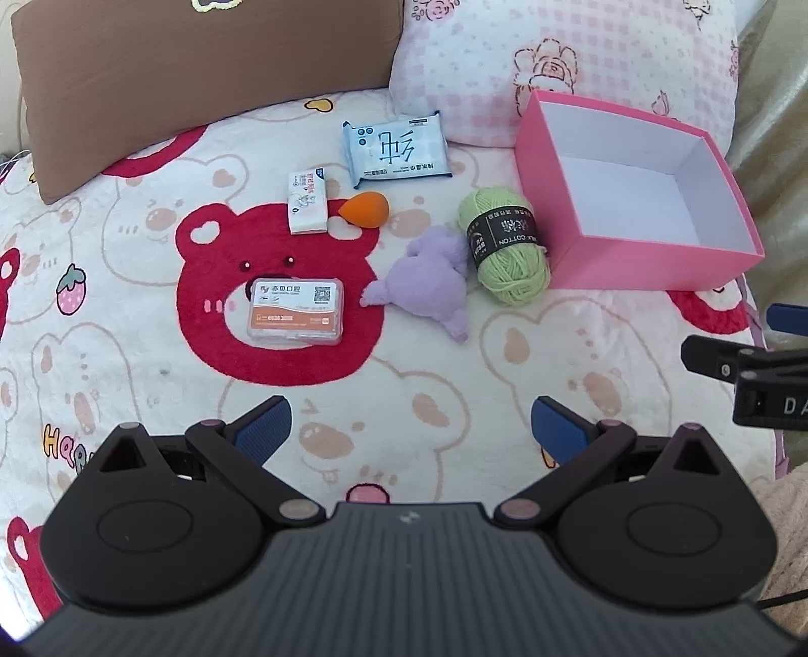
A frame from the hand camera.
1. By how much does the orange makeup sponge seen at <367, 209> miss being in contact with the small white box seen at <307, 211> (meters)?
0.013
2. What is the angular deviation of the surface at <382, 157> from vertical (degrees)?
56
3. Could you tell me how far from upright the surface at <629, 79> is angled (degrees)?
40
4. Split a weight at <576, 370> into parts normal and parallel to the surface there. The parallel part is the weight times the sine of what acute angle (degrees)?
0
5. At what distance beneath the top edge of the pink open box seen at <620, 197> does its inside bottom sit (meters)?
0.102
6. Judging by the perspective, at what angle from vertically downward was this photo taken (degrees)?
20
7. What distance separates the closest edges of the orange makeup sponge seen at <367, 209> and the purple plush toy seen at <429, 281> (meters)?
0.040
